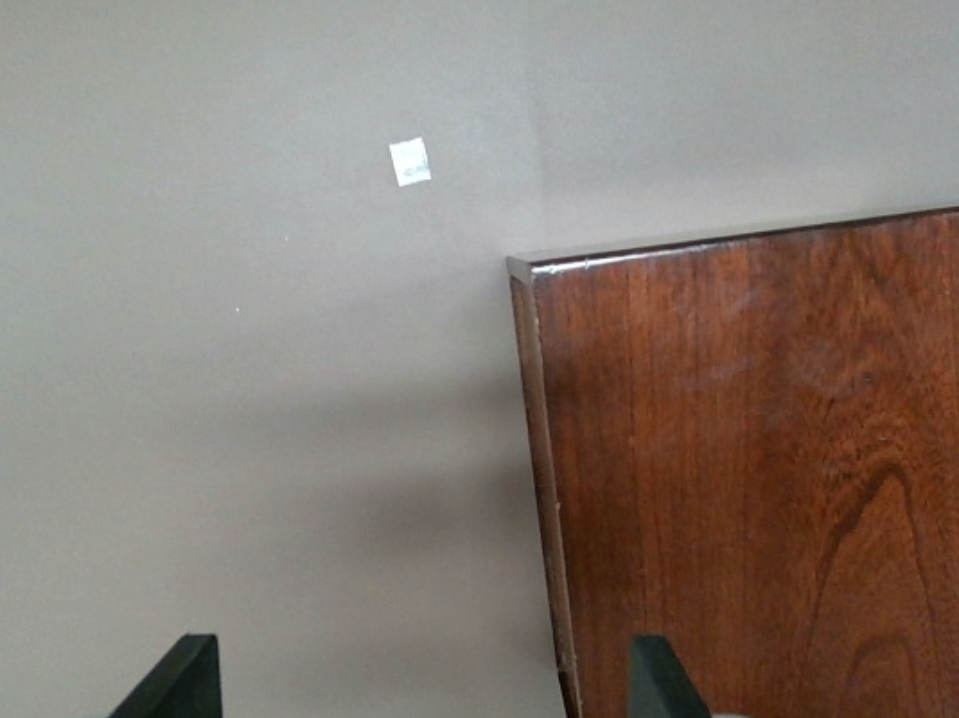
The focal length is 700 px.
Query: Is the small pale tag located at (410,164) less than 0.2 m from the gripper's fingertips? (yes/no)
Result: No.
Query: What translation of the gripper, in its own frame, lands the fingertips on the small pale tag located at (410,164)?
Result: 0.032 m left, 0.192 m up and 0.350 m forward.
